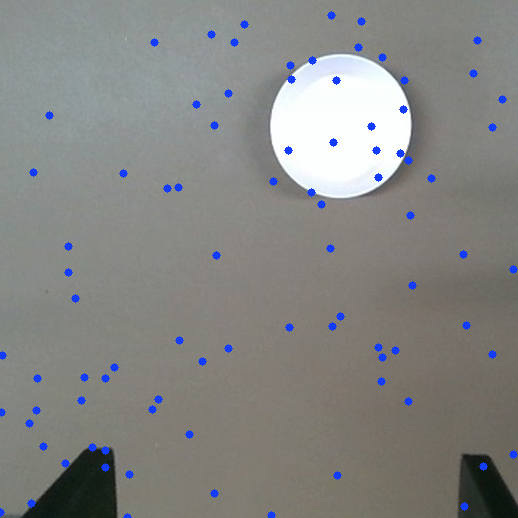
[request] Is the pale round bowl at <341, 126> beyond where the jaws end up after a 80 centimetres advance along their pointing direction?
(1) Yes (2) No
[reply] (2)
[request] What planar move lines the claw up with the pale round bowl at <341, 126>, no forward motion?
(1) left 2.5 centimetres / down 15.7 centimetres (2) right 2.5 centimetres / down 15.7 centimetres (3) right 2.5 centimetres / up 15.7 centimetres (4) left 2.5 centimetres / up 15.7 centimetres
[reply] (3)
